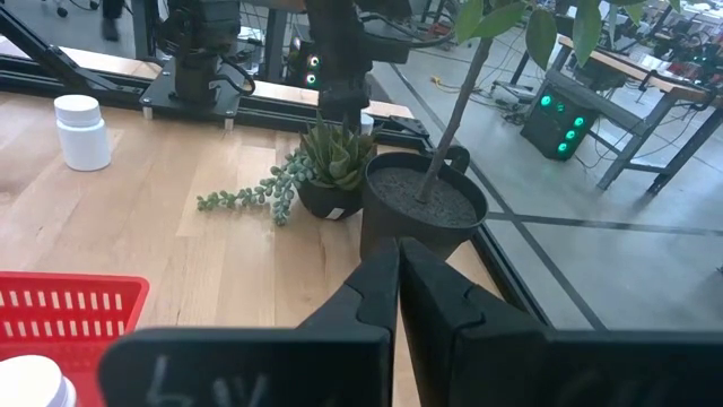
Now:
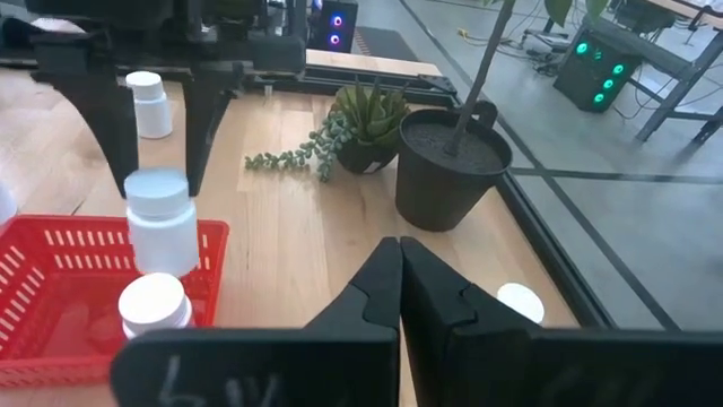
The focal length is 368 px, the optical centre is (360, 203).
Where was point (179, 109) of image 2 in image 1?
[123, 138]
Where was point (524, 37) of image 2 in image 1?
[493, 88]
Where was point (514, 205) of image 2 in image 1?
[488, 257]
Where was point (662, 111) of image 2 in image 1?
[619, 162]
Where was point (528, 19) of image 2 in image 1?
[496, 72]
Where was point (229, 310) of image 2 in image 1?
hidden
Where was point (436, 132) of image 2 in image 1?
[406, 177]
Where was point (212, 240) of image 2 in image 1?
[127, 300]
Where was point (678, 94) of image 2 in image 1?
[633, 147]
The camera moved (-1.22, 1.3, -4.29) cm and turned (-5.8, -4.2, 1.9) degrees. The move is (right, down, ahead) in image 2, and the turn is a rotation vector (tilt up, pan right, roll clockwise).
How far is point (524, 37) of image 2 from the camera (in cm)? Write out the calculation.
In image 1: (493, 88)
Lens distortion: small
With the camera's turn undone = (493, 88) rotated by (5.8, 4.2, -1.9) degrees = (526, 36)
Disparity in x = 526 - 524 = 2 px, too small to triangulate
Estimated depth ~ 393.1 cm
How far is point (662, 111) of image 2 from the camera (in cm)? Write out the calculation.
In image 1: (619, 162)
Lens distortion: small
With the camera's turn undone = (619, 162) rotated by (5.8, 4.2, -1.9) degrees = (665, 110)
Disparity in x = 665 - 662 = 3 px, too small to triangulate
Estimated depth ~ 280.0 cm
